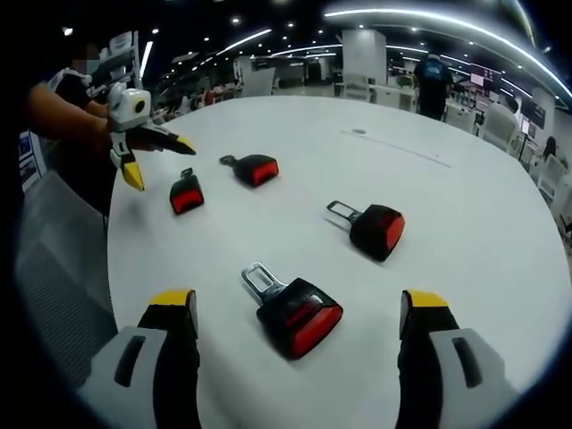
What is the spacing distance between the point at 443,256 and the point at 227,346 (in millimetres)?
223

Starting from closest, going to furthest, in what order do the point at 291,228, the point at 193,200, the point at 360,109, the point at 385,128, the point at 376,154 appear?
the point at 291,228, the point at 193,200, the point at 376,154, the point at 385,128, the point at 360,109

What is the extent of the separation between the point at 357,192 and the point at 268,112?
65.6 cm

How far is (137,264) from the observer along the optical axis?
0.17 m

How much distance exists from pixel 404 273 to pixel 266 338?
133 millimetres

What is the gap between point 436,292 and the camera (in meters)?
0.12

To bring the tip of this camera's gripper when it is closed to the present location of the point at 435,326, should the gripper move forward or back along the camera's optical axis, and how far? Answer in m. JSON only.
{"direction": "back", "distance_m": 0.074}

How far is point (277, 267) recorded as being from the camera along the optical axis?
0.17 m

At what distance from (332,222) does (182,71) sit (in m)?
7.26

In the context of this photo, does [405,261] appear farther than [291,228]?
No

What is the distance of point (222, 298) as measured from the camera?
146mm

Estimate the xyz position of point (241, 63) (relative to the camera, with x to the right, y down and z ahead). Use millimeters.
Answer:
(-1631, -4782, 4578)

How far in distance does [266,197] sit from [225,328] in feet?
0.57

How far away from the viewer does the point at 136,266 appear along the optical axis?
171mm

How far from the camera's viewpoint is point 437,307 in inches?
2.47

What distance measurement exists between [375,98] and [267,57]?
14.584 ft

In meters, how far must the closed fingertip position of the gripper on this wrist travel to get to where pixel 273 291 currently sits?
0.03

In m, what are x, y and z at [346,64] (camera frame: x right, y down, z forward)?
(1.352, -3.692, 3.552)

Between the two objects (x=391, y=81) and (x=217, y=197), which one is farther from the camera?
(x=391, y=81)

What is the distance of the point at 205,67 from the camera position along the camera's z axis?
436.6cm

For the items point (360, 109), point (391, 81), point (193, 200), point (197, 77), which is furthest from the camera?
point (197, 77)

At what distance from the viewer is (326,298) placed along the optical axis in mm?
118

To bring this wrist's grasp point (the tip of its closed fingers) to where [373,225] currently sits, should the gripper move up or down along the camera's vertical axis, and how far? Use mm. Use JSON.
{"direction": "up", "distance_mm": 49}

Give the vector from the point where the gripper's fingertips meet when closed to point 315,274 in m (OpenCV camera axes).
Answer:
(0.016, -0.006, 0.035)

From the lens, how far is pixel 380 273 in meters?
0.15

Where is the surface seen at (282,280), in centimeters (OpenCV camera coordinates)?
(-0.8, 6.0, 15.9)

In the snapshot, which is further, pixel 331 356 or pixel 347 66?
pixel 347 66
